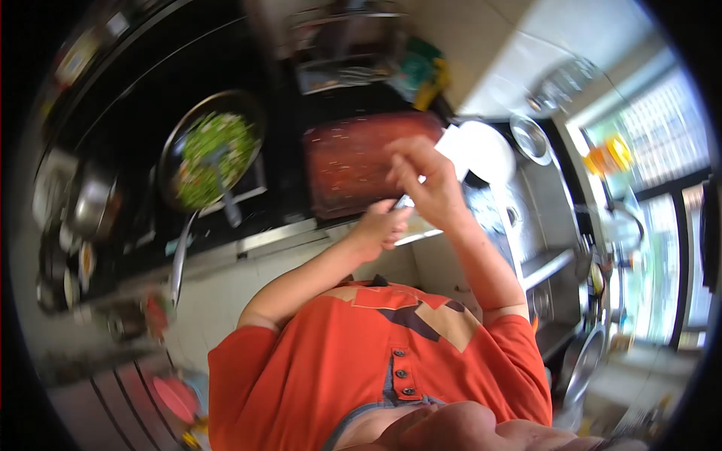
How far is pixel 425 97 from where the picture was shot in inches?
22.08

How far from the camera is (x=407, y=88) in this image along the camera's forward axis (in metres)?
0.584

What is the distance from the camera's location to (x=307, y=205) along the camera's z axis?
560mm

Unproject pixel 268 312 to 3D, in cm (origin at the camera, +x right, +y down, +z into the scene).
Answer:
(-15.0, 12.3, 32.8)

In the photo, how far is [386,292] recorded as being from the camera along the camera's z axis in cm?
34.8

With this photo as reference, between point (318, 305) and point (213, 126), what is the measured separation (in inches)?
21.69

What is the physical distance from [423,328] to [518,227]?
0.798 m

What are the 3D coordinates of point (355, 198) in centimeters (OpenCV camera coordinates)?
(-2.0, -8.6, 55.1)

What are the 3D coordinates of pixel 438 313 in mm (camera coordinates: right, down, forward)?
(105, 111, 301)

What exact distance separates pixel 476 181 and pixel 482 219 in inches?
4.43

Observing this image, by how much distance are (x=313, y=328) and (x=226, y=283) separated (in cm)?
112.9

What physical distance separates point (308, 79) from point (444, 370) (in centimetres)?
79.0

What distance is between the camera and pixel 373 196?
1.817ft

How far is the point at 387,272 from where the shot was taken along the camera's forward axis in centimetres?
125.9

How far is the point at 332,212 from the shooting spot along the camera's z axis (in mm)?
554

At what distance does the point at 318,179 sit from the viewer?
56.5 centimetres

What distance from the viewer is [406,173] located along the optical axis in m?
0.254

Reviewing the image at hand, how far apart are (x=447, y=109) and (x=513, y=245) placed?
2.013 feet
